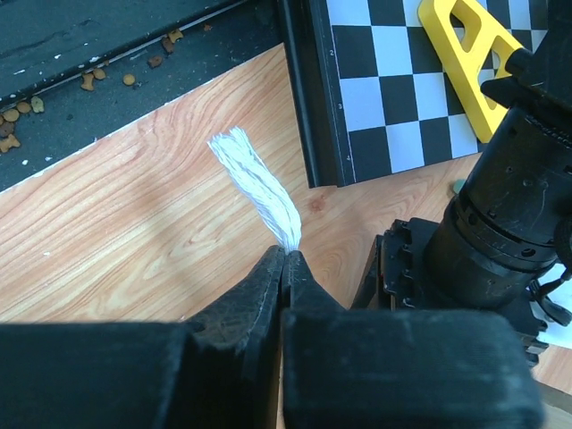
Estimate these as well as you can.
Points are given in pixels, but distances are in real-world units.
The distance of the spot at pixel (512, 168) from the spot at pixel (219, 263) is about one hundred eighty-one millimetres.
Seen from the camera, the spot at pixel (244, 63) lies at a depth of two hundred sixty-two millimetres.
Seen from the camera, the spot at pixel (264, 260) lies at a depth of one hundred thirty-one millimetres.
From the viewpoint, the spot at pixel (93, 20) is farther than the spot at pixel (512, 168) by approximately fifty-six millimetres.
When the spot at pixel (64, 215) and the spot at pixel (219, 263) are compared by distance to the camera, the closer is the spot at pixel (64, 215).
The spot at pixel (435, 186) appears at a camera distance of three hundred sixty-two millimetres.
